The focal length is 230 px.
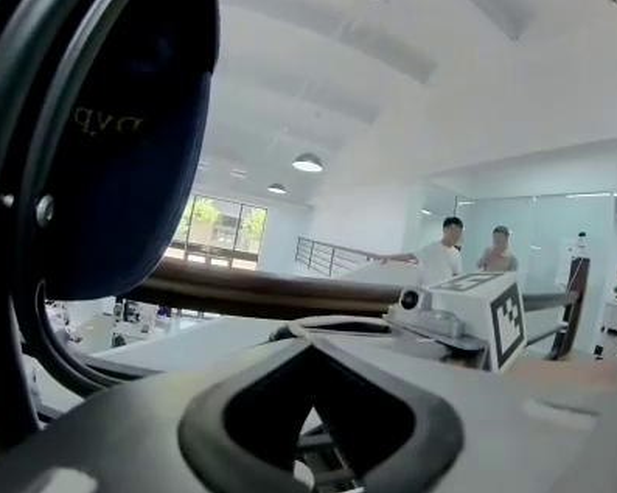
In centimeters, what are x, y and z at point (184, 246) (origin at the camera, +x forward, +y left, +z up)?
(589.1, 334.2, -4.5)

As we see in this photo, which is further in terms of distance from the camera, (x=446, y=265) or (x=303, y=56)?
(x=303, y=56)

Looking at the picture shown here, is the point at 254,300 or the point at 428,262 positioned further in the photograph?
the point at 428,262

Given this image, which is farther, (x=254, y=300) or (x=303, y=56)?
(x=303, y=56)

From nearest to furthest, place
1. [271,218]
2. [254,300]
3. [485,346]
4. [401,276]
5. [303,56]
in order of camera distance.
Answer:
[485,346]
[254,300]
[401,276]
[303,56]
[271,218]

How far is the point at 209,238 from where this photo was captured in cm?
598.1

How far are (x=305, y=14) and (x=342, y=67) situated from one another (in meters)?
1.021

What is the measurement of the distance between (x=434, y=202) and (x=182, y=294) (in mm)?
4429

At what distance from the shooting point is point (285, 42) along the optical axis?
259.0 cm

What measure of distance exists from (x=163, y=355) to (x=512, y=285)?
7.717ft

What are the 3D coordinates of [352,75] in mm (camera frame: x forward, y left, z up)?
(3068, -694, 2652)

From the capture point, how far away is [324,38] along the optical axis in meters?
2.444

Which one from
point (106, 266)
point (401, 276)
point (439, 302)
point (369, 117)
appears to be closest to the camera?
point (106, 266)

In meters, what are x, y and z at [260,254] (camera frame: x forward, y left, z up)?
(6.203, 1.285, -0.217)

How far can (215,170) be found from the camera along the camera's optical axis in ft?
19.213

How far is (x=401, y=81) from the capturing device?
9.759 ft

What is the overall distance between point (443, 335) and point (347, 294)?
0.342m

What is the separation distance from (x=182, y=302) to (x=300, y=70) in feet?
13.056

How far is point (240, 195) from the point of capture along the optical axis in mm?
6013

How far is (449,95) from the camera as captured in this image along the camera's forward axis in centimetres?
262.7

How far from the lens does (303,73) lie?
3.166 meters

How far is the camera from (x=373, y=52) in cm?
255.9

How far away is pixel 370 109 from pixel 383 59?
114.8cm
